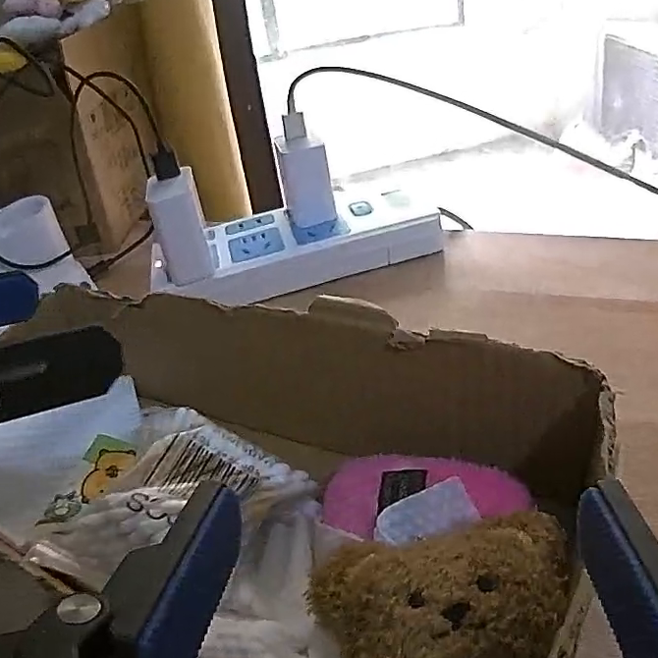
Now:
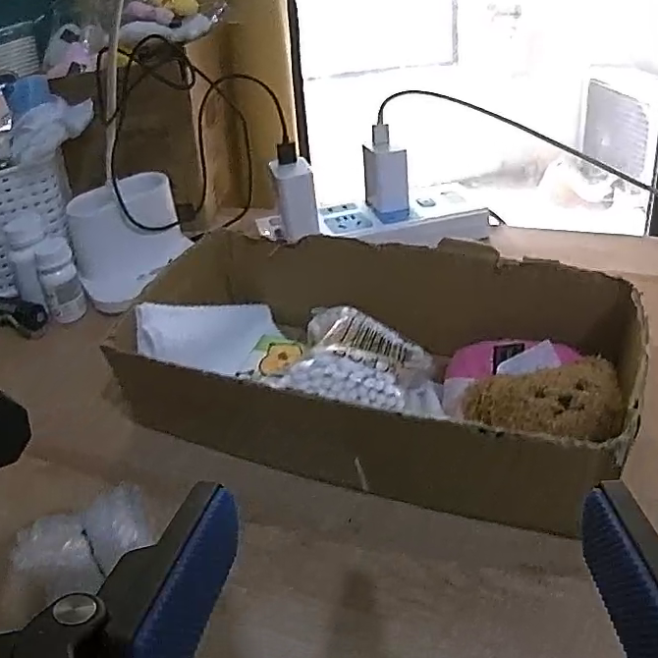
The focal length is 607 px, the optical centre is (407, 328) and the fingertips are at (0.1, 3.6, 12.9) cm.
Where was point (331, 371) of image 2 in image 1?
[123, 532]
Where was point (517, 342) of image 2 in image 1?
[419, 466]
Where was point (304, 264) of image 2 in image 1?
[148, 334]
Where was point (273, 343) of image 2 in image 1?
[105, 449]
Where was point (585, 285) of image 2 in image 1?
[529, 371]
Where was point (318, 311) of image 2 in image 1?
[154, 410]
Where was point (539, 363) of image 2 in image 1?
[443, 515]
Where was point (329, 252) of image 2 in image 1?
[174, 319]
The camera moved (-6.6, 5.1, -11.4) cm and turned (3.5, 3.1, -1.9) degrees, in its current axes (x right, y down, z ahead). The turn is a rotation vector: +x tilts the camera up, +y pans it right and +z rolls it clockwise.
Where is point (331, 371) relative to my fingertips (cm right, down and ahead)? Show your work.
Same point in image 1: (123, 532)
Lens distortion: too large to triangulate
Depth by eye ≈ 27.5 cm
Right of the camera = (x - centre x) * depth / focal length = (331 - 407) * 27.5 / 607 = -3.4 cm
Down from the camera = (y - centre y) * depth / focal length = (371 - 328) * 27.5 / 607 = 1.9 cm
From the fingertips = (right, down, depth) - fingertips = (-3.4, 1.9, 27.5) - (0.1, 3.6, 12.9) = (-3.5, -1.7, 14.6) cm
Between the fingers? no
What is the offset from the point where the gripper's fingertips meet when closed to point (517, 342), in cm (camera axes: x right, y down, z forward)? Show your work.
Same point in image 1: (419, 466)
Lens distortion: small
Corrected for the turn = (419, 466) rotated by (-3.5, -3.1, 1.9) degrees = (381, 505)
Parallax in y = 505 - 342 = 163 px
Pixels from centre = 505 - 328 = 177 px
Depth = (focal length * move down - pixels from centre * move ahead) / parallax = (607 * 5.1 - 177 * (-11.4)) / 163 = (3095.7 - (-2017.8)) / 163 = 5113.5 / 163 = 31.4 cm
Right of the camera = (x - centre x) * depth / focal length = (517 - 407) * 31.4 / 607 = 5.7 cm
Down from the camera = (y - centre y) * depth / focal length = (342 - 328) * 31.4 / 607 = 0.7 cm
From the fingertips = (right, down, depth) - fingertips = (5.7, 0.7, 31.4) - (0.1, 3.6, 12.9) = (5.6, -2.9, 18.5) cm
Between the fingers? no
